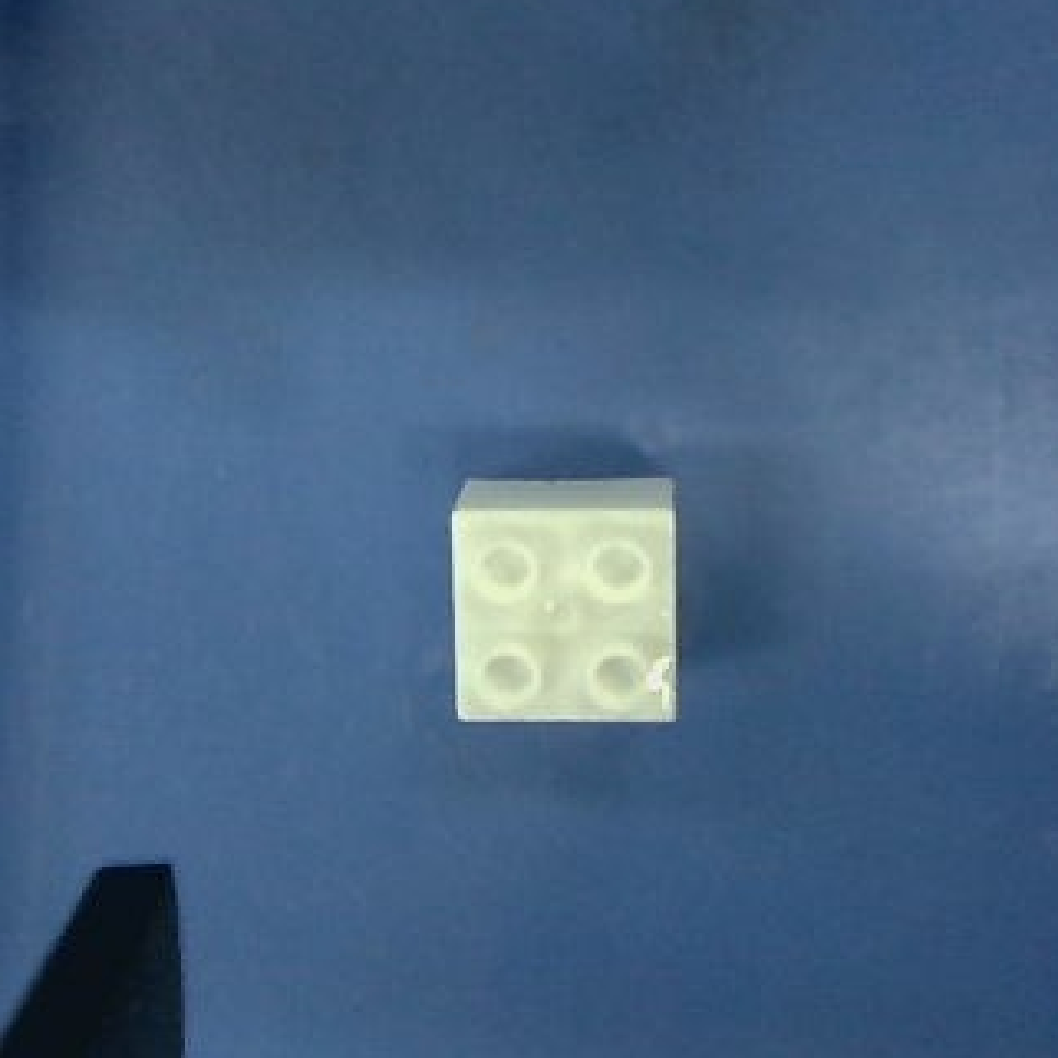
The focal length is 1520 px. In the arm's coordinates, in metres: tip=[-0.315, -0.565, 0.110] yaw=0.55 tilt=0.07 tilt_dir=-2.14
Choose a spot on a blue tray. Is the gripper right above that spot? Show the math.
Blue tray: pixel (894, 44)
Spot straight below the gripper: (641, 605)
Offset right in the image ≈ 0.043 m
Offset up in the image ≈ 0.091 m
Image right, in the arm's axes = (cos(yaw), sin(yaw)) = (cos(0.55), sin(0.55)) = (0.853, 0.523)
Image up, in the arm's axes = (-sin(yaw), cos(yaw)) = (-0.523, 0.853)
Move = offset right × image right + offset up × image up = 0.043 × (0.853, 0.523) + 0.091 × (-0.523, 0.853) = (-0.011, 0.100) m
New position = tip + move = (-0.315, -0.565) + (-0.011, 0.100) = (-0.326, -0.465) m
Length of the move = √((-0.011)² + 0.100²) = 0.101 m
Lined up (within 0.02 m)? 0.101 ≥ 0.02, so no
